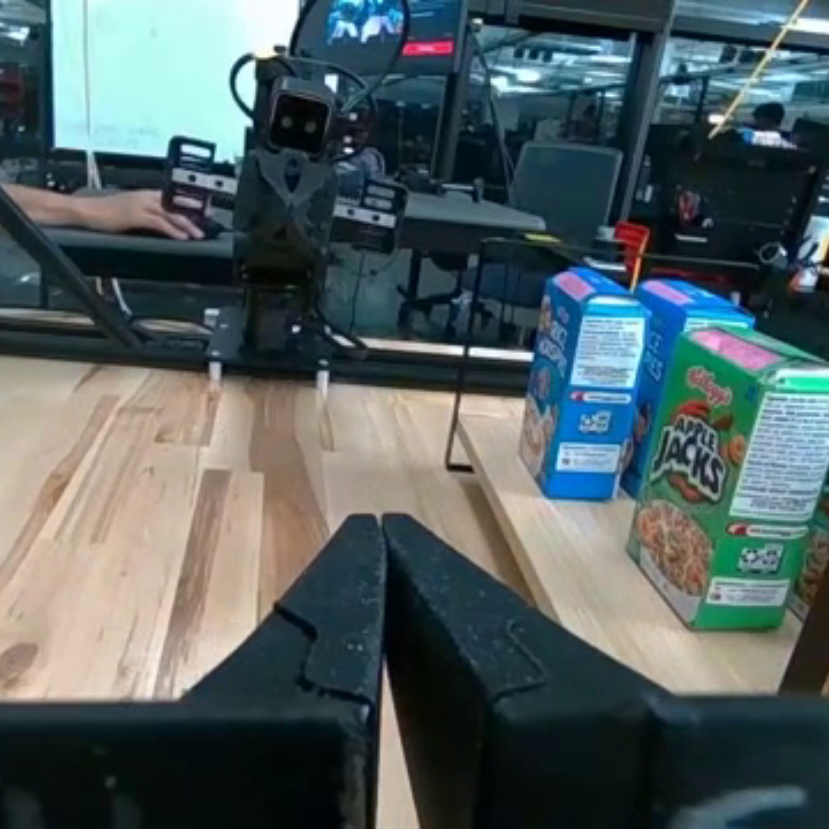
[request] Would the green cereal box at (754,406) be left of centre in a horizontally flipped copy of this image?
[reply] Yes.
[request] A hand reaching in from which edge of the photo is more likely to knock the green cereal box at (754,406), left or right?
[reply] Right.
